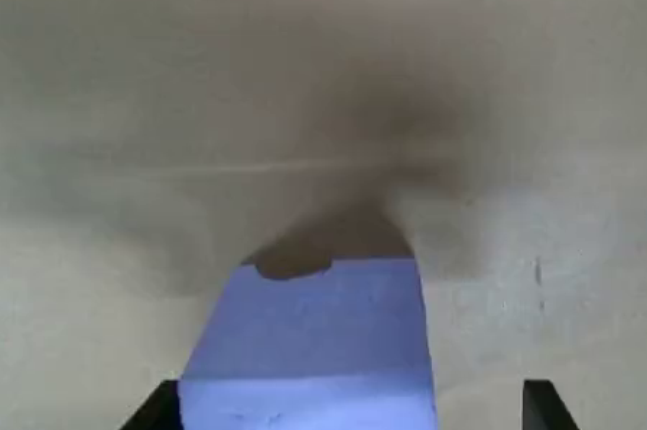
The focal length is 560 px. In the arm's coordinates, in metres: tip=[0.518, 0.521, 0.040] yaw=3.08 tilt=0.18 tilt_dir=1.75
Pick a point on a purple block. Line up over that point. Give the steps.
Purple block: at (312, 403)
Where the gripper would land: (362, 384)
Error right in the image ≈ -0.010 m
Error up in the image ≈ 0.018 m, ignoring height (the point only appears below the landing spot because of the viewpoint)
Image right, in the arm's axes = (cos(yaw), sin(yaw)) = (cos(3.08), sin(3.08)) = (-0.998, 0.062)
Image up, in the arm's axes = (-sin(yaw), cos(yaw)) = (-0.062, -0.998)
Move = error right · image right + error up · image up = -0.010 · (-0.998, 0.062) + 0.018 · (-0.062, -0.998) = (0.009, -0.019) m
New position = tip + move = (0.518, 0.521) + (0.009, -0.019) = (0.527, 0.502) m
Length of the move = √(0.009² + (-0.019)²) = 0.021 m
Lined up already (within 0.02 m)? 0.021 ≥ 0.02, so no
